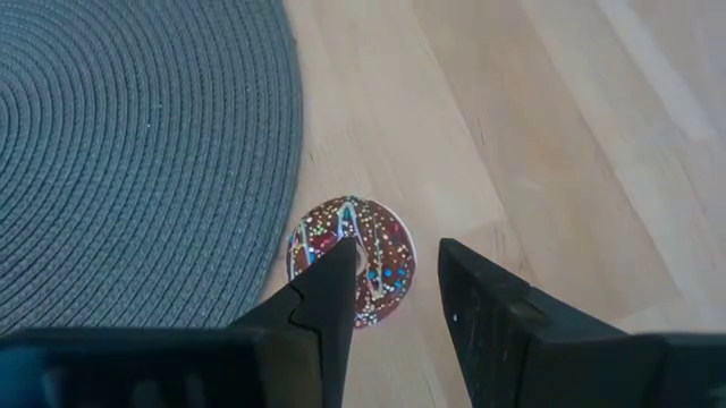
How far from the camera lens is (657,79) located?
0.16 m

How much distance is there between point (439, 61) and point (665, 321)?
0.14m

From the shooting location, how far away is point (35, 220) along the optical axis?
167 millimetres

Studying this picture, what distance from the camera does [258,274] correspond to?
150 mm

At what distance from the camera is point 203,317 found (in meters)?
0.15

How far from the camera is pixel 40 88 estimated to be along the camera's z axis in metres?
0.19

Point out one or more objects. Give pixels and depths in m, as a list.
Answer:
- brown sprinkled mini donut (393, 252): 0.129 m

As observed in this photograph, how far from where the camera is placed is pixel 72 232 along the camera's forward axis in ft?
0.54

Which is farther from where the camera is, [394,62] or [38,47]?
[38,47]

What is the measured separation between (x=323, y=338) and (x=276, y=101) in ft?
0.42

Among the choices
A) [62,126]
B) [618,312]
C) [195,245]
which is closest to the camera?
[618,312]

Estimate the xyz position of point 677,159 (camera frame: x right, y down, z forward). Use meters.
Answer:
(0.127, -0.018, 0.147)

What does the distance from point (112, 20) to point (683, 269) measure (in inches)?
11.41

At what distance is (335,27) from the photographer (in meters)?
0.18

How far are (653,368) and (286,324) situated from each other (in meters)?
0.05

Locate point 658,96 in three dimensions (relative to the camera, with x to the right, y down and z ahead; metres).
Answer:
(0.126, -0.046, 0.155)

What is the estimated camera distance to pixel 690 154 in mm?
147
